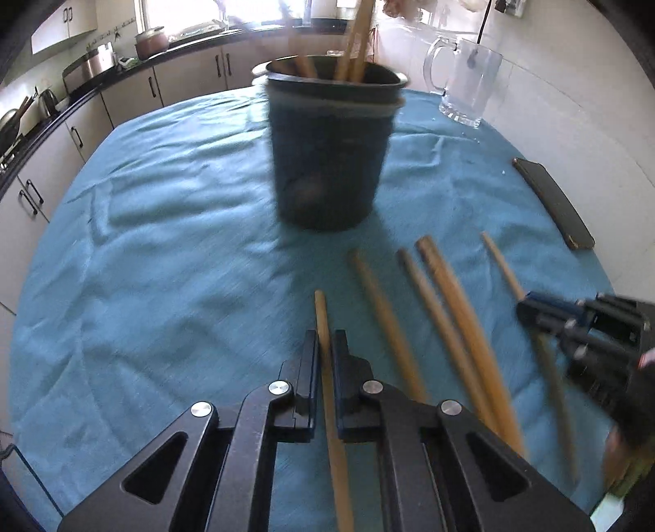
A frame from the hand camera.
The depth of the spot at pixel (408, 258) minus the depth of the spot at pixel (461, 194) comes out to -5cm.
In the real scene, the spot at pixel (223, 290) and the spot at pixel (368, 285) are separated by 9cm, point to point.
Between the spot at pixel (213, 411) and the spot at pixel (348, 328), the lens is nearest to the spot at pixel (213, 411).
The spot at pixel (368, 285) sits 15cm from the camera.
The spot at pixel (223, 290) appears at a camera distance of 14cm.
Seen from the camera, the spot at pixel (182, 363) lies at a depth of 12cm.
